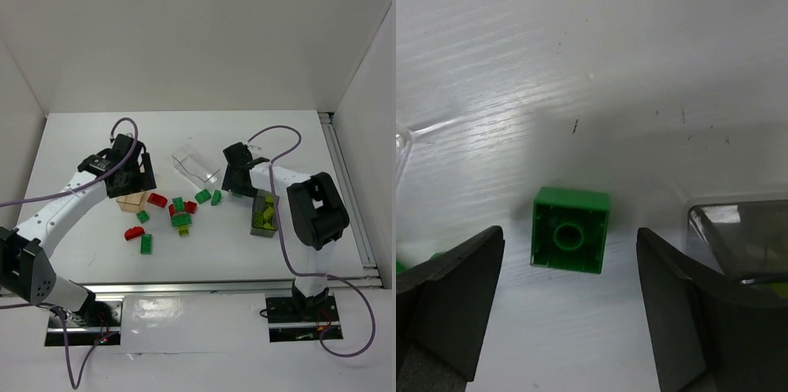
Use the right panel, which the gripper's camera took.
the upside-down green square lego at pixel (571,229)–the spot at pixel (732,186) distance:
77 millimeters.
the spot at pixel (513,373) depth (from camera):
195 millimeters.
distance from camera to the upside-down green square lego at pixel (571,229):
143 millimeters.
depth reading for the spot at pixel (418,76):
137 millimeters.
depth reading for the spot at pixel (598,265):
140 millimeters.
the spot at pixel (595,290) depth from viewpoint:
172 millimeters.
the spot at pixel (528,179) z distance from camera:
152 millimeters.
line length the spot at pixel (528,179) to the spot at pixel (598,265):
52 millimeters.
